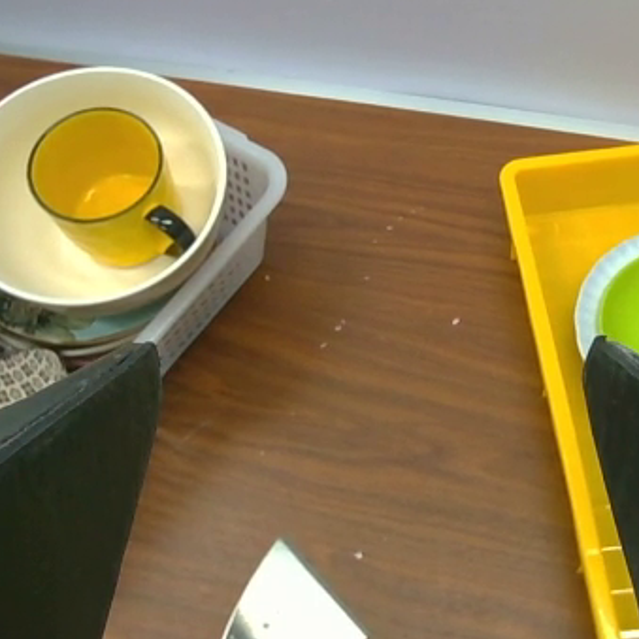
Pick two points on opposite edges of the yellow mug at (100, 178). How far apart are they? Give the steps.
True span ~ 11.1 cm
Edges: (76, 112), (131, 264)
Span in pixels = sqrt((131 - 76)**2 + (264 - 112)**2) = 162 px
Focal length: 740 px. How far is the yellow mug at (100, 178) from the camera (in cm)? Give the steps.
Depth = focal length * true span / span in pixels = 740 * 11.1 / 162 = 50.7 cm
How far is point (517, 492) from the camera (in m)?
0.519
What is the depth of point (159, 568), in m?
0.516
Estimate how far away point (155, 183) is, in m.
0.485
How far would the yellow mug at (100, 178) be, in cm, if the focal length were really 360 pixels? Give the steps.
Depth = focal length * true span / span in pixels = 360 * 11.1 / 162 = 24.7 cm
